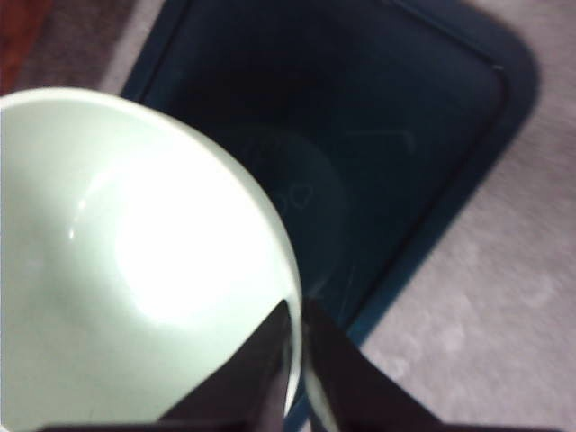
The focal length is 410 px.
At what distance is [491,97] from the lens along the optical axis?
0.164m

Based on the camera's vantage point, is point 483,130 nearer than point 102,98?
No

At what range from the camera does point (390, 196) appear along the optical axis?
0.586 ft

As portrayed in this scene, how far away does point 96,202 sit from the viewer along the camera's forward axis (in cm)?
15.6

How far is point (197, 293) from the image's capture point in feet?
0.540

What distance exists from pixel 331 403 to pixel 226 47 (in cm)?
15.6

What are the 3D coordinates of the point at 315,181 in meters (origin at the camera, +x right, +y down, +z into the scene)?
(0.009, -0.015, 0.183)

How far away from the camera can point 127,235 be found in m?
0.163

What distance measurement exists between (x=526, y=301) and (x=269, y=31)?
0.163 m

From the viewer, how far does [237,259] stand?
0.508ft

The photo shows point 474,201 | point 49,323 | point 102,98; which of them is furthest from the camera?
point 474,201

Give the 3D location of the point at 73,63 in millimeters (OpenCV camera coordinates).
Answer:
(-107, -73, 197)

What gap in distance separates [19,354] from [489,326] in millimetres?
190

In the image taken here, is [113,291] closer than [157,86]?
Yes

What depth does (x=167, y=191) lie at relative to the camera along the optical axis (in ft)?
0.505

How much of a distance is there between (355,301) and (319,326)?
0.286 ft

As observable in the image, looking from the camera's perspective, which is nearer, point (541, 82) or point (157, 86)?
point (541, 82)

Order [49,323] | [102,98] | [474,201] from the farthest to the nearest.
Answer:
[474,201]
[49,323]
[102,98]

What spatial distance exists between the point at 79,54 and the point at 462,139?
0.180m

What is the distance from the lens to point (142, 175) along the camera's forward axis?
5.98 inches

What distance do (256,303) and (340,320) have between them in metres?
0.057

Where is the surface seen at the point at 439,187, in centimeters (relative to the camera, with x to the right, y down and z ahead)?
(6.1, -1.2, 17.4)

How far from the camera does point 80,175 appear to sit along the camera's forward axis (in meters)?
0.148
